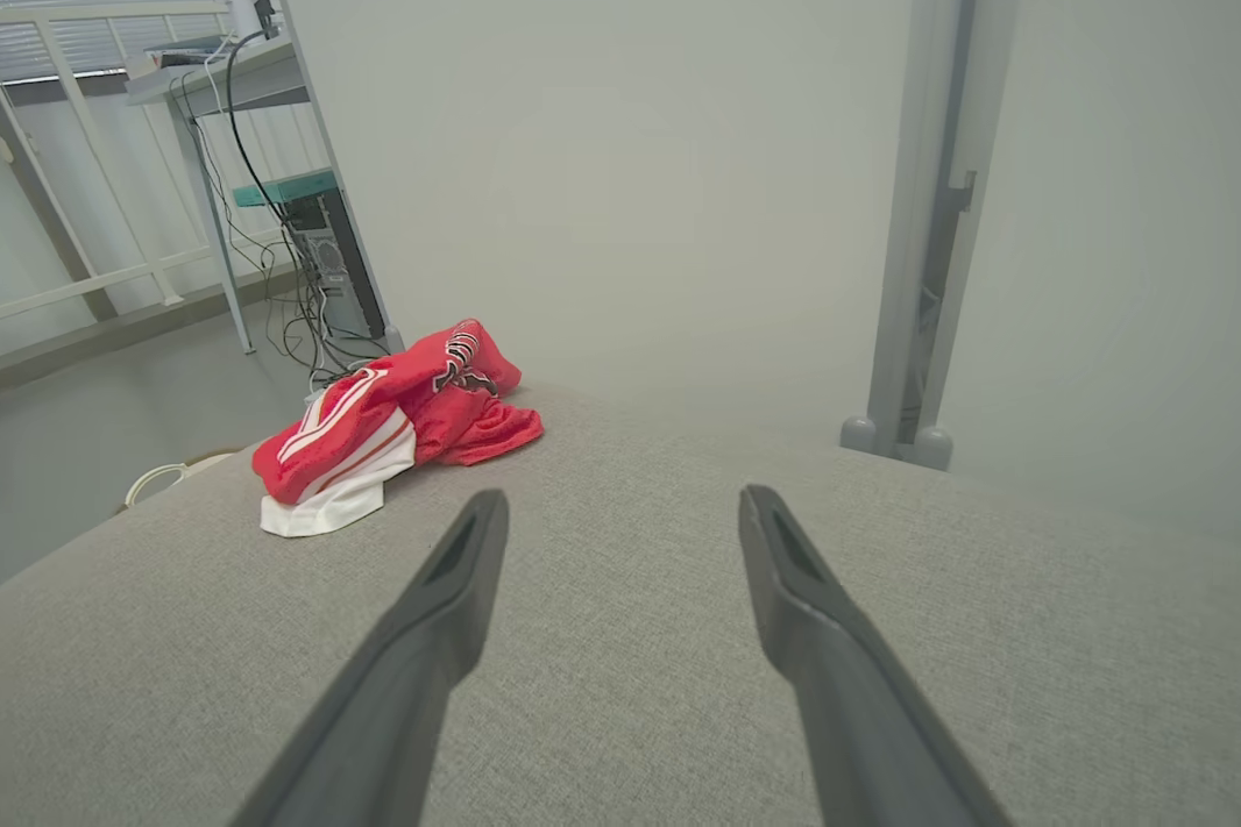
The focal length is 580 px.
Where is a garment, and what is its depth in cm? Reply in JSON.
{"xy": [371, 436], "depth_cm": 38.6}
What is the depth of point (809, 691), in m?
0.075
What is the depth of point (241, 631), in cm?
30.1
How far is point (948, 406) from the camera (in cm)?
61.0
